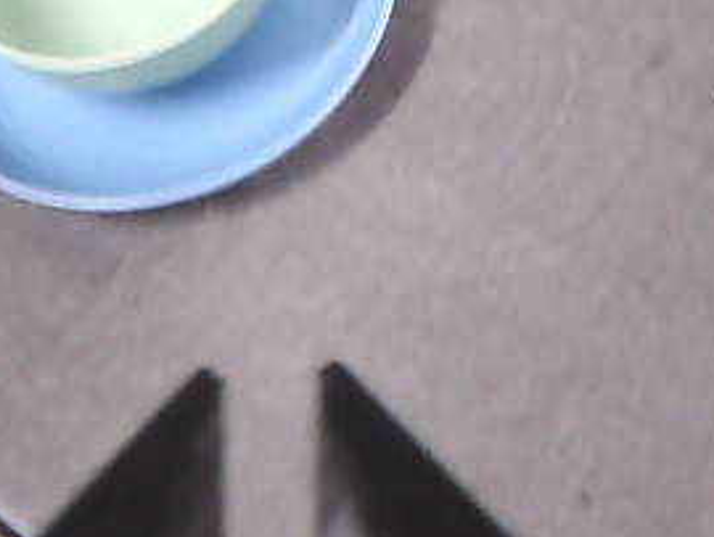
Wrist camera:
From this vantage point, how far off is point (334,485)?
Around 10.6 cm.
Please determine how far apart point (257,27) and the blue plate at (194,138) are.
5.3 cm
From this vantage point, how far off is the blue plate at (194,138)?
Approximately 43.2 cm.
